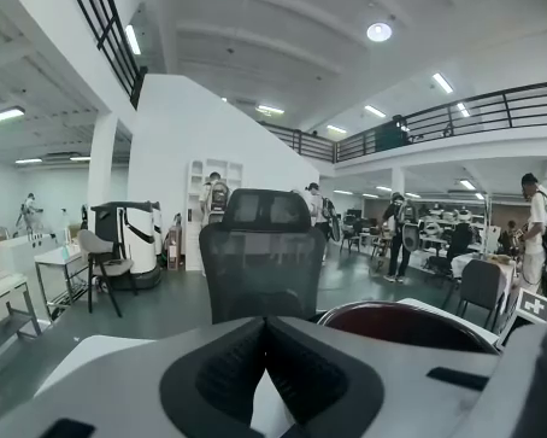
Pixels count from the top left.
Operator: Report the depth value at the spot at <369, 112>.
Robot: The spot at <369, 112> sits about 5706 millimeters away.
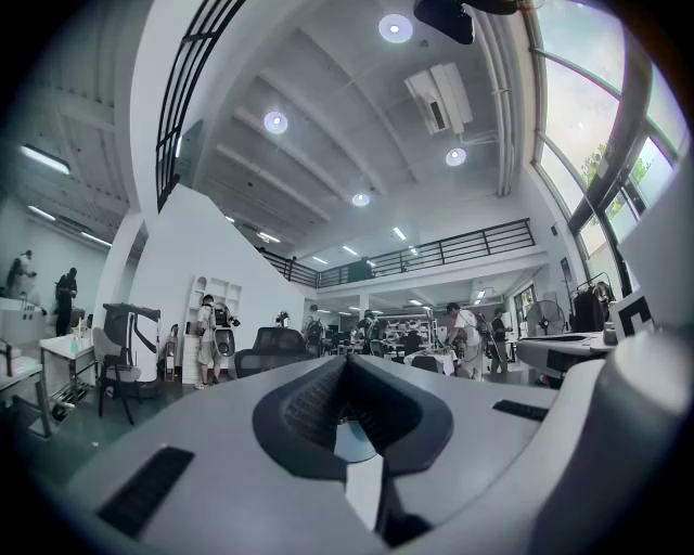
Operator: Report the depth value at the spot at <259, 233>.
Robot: The spot at <259, 233> sits about 7224 millimeters away.
